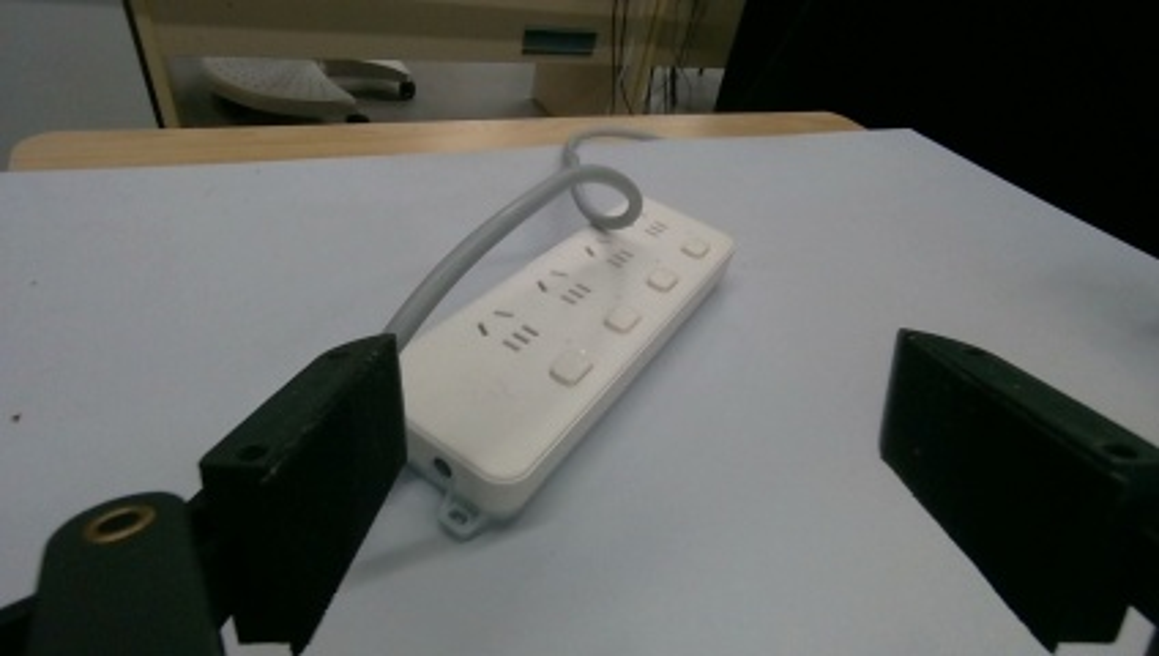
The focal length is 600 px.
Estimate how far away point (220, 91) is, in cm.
169.1
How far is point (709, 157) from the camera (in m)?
0.50
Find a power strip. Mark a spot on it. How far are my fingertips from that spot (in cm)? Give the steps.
Where the fingertips would meet: pixel (630, 367), depth ~ 11.4 cm
Power strip: pixel (589, 334), depth ~ 25.1 cm
Ahead = object depth - fingertip depth = 25.1 - 11.4 = 13.7 cm
Right of the fingertips ~ -0.6 cm
Down from the fingertips ~ -0.5 cm
Total distance = sqrt(ahead**2 + right**2 + down**2) = sqrt(13.7**2 + (-0.6)**2 + (-0.5)**2) = 13.7 cm
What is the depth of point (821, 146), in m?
0.58
